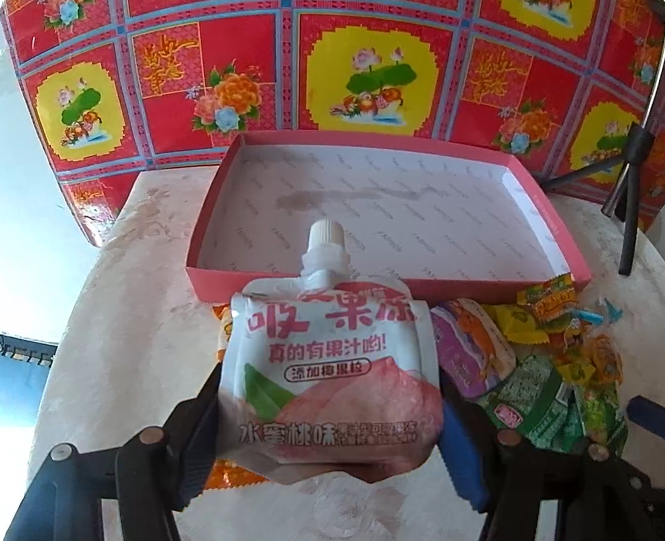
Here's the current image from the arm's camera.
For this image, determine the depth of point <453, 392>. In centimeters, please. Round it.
Looks like 10 cm.

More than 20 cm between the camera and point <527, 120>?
Yes.

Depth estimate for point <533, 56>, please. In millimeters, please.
Point <533, 56> sits about 216 mm away.

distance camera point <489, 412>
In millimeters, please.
Point <489, 412> sits about 138 mm away.

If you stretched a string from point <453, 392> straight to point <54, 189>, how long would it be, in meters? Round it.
They're about 0.46 m apart.

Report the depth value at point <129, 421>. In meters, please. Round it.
Approximately 0.14 m.

